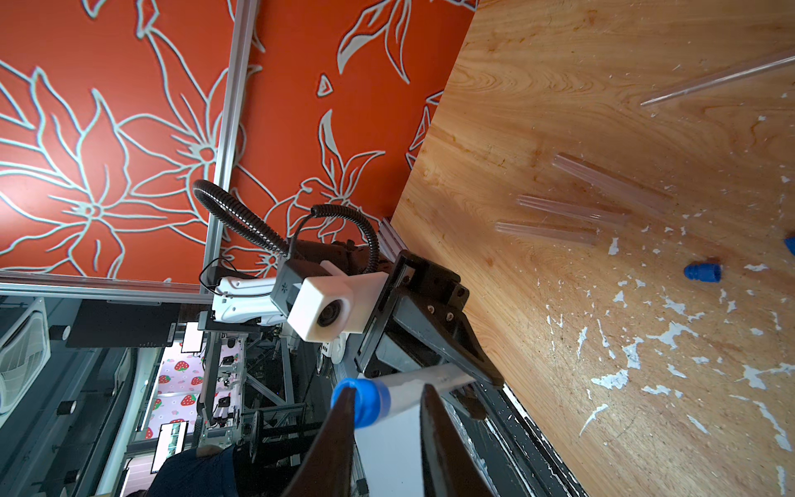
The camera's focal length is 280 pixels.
Q: does the blue stopper at (705, 271) fall within 80 centimetres of gripper tips
Answer yes or no.
A: Yes
